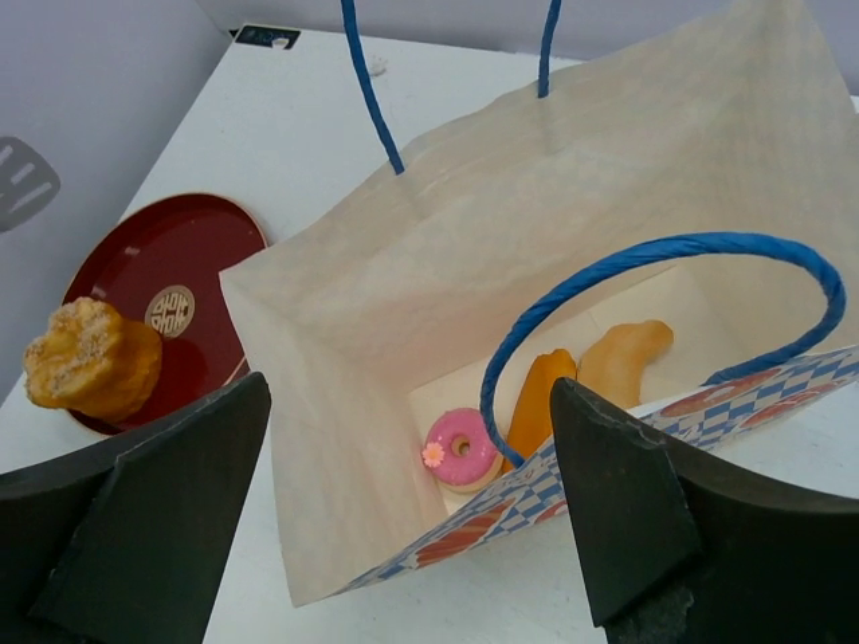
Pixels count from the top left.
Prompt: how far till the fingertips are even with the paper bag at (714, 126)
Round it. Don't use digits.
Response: twenty centimetres

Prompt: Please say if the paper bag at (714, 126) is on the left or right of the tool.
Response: right

